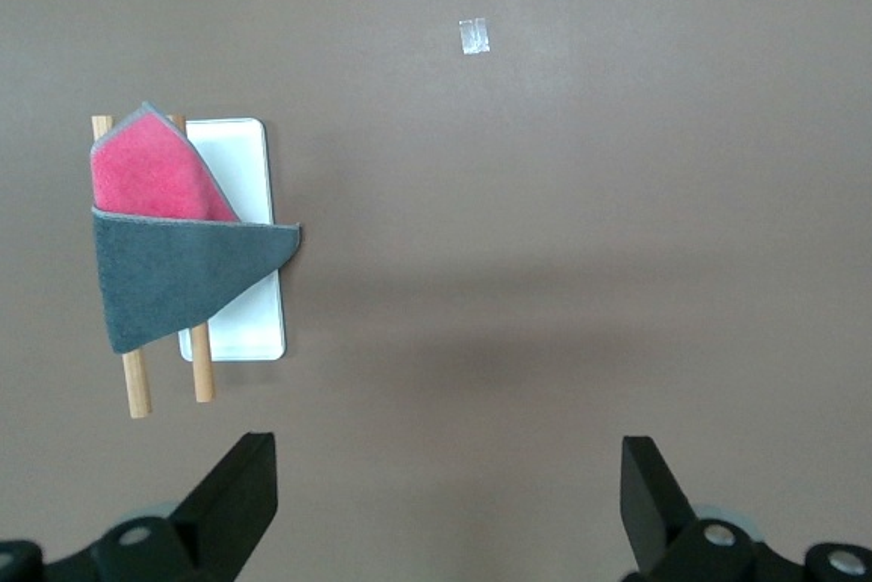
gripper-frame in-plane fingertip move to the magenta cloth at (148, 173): 25 centimeters left, 8 centimeters up.
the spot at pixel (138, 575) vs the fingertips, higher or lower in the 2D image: Lower.
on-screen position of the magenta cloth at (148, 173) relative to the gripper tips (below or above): Above.
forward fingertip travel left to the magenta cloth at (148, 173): 29 centimeters.
